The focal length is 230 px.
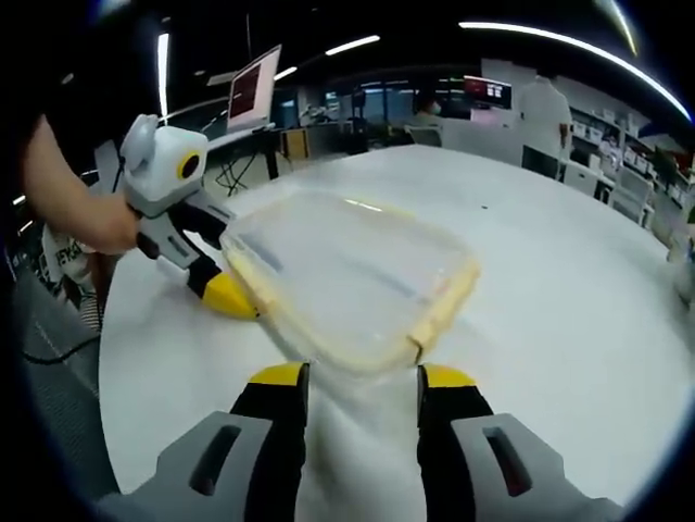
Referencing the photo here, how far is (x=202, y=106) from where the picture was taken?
133.24 inches

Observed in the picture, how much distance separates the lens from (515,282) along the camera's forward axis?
0.20m

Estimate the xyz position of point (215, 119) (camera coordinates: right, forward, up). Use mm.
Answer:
(-3209, 3755, 3339)

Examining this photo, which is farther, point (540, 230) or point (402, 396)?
point (540, 230)

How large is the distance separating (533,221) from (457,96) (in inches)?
124.36

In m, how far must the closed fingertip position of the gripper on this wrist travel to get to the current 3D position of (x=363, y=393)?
0.03

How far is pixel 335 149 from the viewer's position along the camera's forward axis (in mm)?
4607

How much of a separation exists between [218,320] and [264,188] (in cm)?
40.9

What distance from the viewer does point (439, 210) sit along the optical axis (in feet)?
1.09

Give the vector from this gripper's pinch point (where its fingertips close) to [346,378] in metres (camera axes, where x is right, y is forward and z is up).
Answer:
(-0.017, 0.010, -0.019)

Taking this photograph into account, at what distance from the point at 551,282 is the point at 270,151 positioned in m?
0.82

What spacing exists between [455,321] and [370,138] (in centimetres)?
496.4

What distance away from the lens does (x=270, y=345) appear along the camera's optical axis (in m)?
0.16

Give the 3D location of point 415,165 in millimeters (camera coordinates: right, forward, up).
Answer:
(163, 579, 273)

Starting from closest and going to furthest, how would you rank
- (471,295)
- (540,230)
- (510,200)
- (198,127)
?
(471,295), (540,230), (510,200), (198,127)

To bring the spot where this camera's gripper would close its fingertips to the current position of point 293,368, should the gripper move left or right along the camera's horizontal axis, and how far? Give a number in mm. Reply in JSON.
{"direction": "left", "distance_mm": 41}

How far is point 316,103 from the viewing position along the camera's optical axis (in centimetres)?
422.8

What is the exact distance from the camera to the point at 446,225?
0.29 metres

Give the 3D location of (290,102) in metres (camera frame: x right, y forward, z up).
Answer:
(-1.507, 4.195, 3.736)

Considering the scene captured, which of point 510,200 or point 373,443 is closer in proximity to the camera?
point 373,443

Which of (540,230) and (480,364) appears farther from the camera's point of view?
(540,230)

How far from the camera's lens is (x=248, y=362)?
147mm

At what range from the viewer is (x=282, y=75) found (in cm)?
401.4

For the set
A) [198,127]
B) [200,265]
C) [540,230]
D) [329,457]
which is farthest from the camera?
[198,127]

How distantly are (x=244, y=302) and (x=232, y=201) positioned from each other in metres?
0.40

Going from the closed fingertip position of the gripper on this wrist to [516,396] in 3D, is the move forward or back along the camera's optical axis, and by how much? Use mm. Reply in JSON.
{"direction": "back", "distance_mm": 19}

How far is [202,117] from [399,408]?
5978 millimetres
